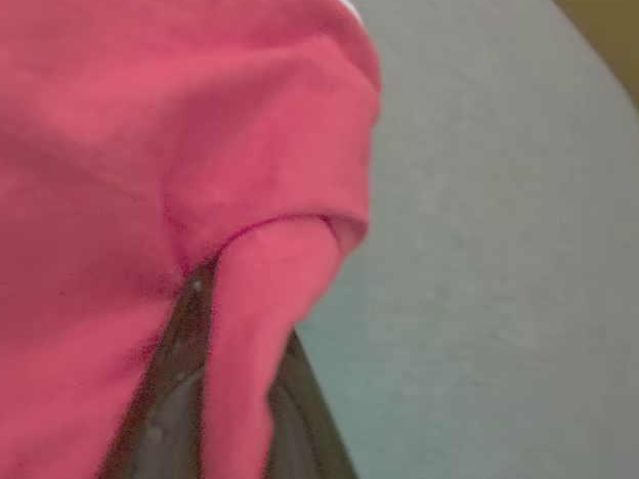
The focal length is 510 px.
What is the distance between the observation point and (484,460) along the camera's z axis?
16.9 centimetres

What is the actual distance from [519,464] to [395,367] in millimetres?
62

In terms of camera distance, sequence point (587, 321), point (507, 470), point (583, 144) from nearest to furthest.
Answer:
point (507, 470) < point (587, 321) < point (583, 144)

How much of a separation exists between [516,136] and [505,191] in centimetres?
3.3

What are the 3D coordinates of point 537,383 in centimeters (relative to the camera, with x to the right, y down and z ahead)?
(7.6, 5.1, 19.5)

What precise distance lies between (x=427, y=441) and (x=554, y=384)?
0.071m

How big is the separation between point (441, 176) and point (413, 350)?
0.064 meters

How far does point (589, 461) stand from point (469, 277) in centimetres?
8.7

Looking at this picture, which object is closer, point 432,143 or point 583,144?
point 432,143

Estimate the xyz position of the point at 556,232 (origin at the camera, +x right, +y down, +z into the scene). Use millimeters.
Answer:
(96, -3, 229)

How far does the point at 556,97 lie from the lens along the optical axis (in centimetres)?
27.2

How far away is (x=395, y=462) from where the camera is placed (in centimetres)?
14.6

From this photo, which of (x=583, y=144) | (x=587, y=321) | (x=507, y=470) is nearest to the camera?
(x=507, y=470)

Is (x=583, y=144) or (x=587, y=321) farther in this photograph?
(x=583, y=144)

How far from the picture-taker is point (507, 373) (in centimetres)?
18.5

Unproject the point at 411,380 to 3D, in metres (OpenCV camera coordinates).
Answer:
(0.026, 0.042, 0.157)

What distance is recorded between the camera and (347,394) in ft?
0.461

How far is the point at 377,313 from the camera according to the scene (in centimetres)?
15.4

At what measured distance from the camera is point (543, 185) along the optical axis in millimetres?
232

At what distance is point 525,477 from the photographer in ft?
0.590

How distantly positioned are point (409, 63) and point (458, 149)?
36 millimetres

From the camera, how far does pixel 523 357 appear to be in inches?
7.60

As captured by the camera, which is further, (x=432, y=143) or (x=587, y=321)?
(x=587, y=321)
